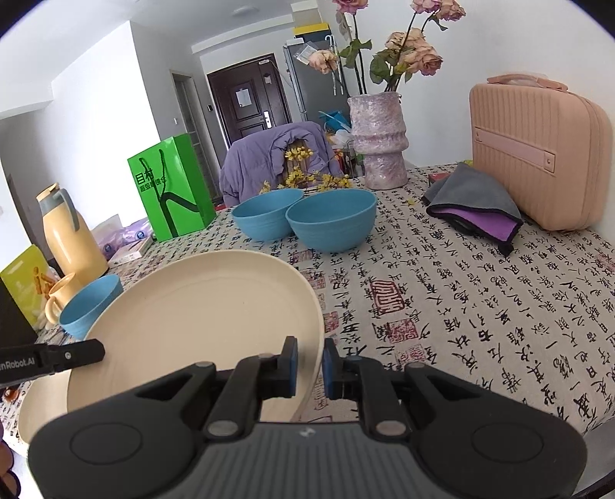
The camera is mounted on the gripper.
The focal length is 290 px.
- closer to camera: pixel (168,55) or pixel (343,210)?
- pixel (343,210)
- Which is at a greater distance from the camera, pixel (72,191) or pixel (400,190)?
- pixel (72,191)
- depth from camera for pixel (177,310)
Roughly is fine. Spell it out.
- twenty-one centimetres
